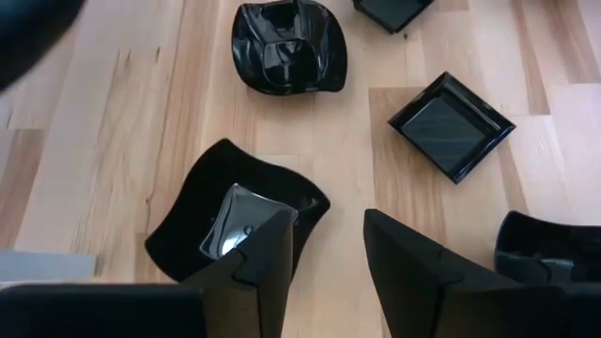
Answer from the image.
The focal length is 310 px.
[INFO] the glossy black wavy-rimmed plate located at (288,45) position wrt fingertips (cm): left 2.1 / up 6.7 / forward 14.3
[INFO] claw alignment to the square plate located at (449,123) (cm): right 9.5 / up 1.4
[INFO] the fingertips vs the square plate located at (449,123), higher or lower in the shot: lower
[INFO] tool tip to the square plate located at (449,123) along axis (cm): 12.1
